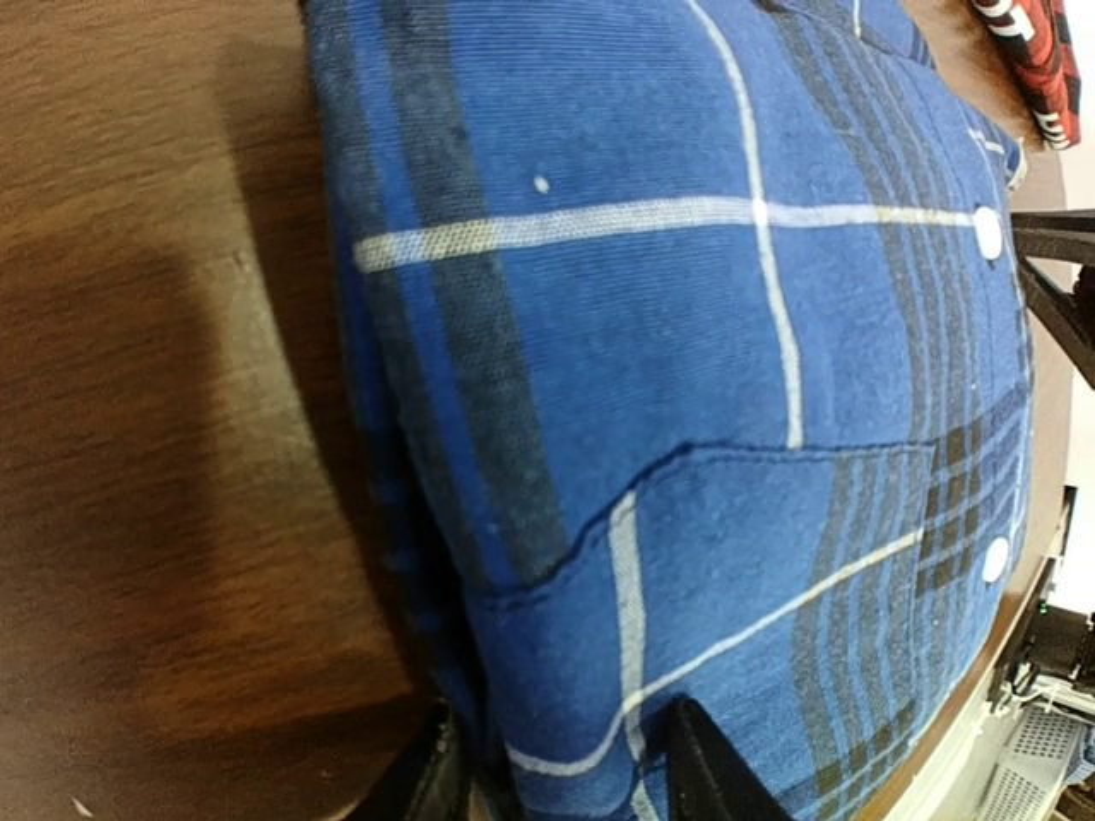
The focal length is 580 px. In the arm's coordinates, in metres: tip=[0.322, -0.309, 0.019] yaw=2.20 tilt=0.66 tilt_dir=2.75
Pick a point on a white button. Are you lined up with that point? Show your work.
White button: pixel (986, 221)
Spot straight below the gripper: (567, 726)
Error right in the image: about 0.112 m
Error up in the image: about 0.104 m
Image right, in the arm's axes = (cos(yaw), sin(yaw)) = (cos(2.20), sin(2.20)) = (-0.589, 0.808)
Image up, in the arm's axes = (-sin(yaw), cos(yaw)) = (-0.808, -0.589)
Move = error right * image right + error up * image up = 0.112 * (-0.589, 0.808) + 0.104 * (-0.808, -0.589) = (-0.150, 0.029) m
New position = tip + move = (0.322, -0.309) + (-0.150, 0.029) = (0.172, -0.280) m
Distance to move = sqrt((-0.150)^2 + 0.029^2) = 0.153 m
Lined up (within 0.02 m)? 0.153 >= 0.02, so no
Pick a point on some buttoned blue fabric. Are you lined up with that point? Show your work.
Buttoned blue fabric: pixel (686, 334)
Spot straight below the gripper: (567, 726)
Error right in the image: about 0.003 m
Error up in the image: about 0.067 m
Image right, in the arm's axes = (cos(yaw), sin(yaw)) = (cos(2.20), sin(2.20)) = (-0.589, 0.808)
Image up, in the arm's axes = (-sin(yaw), cos(yaw)) = (-0.808, -0.589)
Move = error right * image right + error up * image up = 0.003 * (-0.589, 0.808) + 0.067 * (-0.808, -0.589) = (-0.056, -0.037) m
New position = tip + move = (0.322, -0.309) + (-0.056, -0.037) = (0.266, -0.346) m
Distance to move = sqrt((-0.056)^2 + (-0.037)^2) = 0.067 m
Lined up (within 0.02 m)? 0.067 >= 0.02, so no
